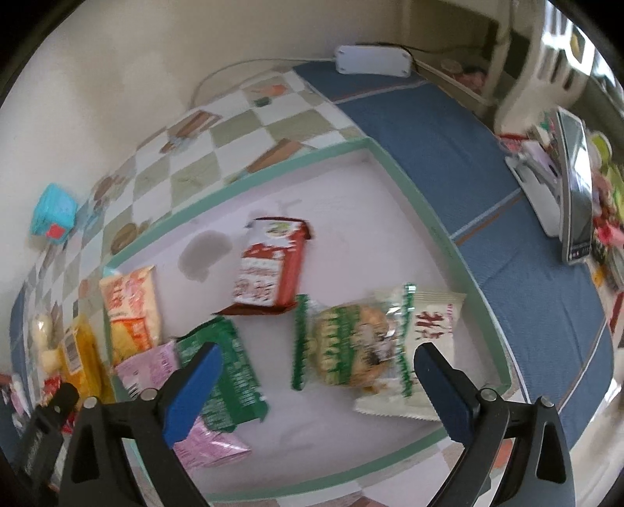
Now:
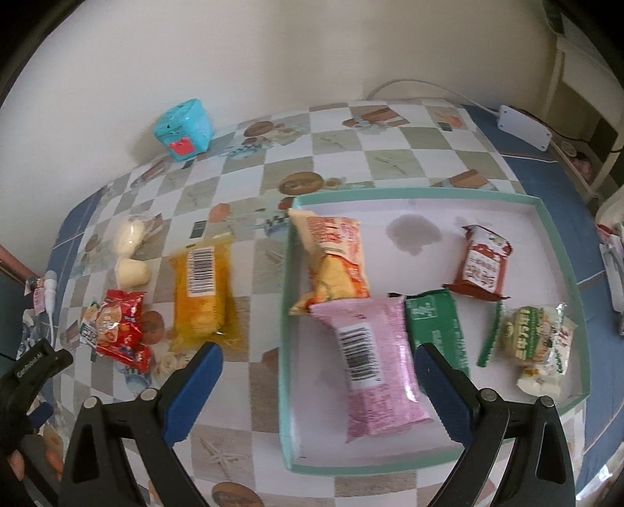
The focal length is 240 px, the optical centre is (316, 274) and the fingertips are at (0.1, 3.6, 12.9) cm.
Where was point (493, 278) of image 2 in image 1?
[271, 285]
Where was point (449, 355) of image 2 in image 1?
[227, 395]
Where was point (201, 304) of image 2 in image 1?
[79, 378]
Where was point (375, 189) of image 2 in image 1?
[163, 223]
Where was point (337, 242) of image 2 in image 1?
[118, 306]
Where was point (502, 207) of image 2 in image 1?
[317, 170]
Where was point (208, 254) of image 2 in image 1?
[72, 338]
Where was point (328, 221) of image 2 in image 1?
[117, 285]
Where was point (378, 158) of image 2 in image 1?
[180, 179]
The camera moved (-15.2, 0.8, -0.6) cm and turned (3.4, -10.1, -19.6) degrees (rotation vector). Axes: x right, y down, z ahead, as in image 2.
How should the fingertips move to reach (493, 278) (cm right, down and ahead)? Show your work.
Same point in image 1: (271, 285)
Lens distortion: too large to triangulate
Depth by eye ≈ 16.0 cm
Right of the camera ≈ 14.7 cm
Down from the camera ≈ 0.3 cm
Offset = (right, down, depth) − fingertips = (14.7, 0.3, 16.0) − (0.1, 3.6, 12.9) = (14.6, -3.3, 3.1) cm
Between the fingers? no
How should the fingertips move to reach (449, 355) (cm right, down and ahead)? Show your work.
Same point in image 1: (227, 395)
Lens distortion: too large to triangulate
Depth by eye ≈ 14.3 cm
Right of the camera ≈ 9.4 cm
Down from the camera ≈ 5.7 cm
Offset = (right, down, depth) − fingertips = (9.4, 5.7, 14.3) − (0.1, 3.6, 12.9) = (9.3, 2.1, 1.4) cm
Between the fingers? no
